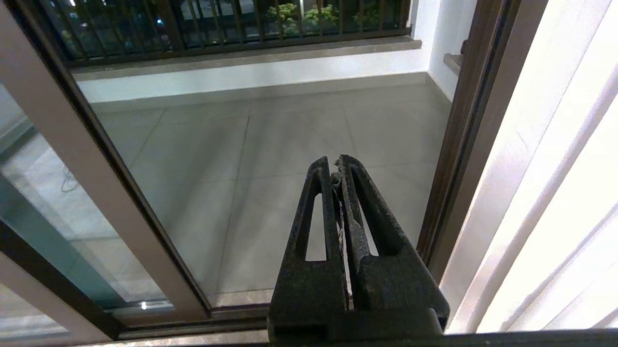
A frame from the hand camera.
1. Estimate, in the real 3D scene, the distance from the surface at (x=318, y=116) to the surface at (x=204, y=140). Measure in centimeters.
Close to 61.8 centimeters.
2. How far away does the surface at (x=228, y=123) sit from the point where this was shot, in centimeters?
About 170.2 centimeters from the camera.
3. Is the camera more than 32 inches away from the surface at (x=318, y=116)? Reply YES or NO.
YES
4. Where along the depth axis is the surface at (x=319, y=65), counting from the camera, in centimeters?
That's 195.9 centimeters.
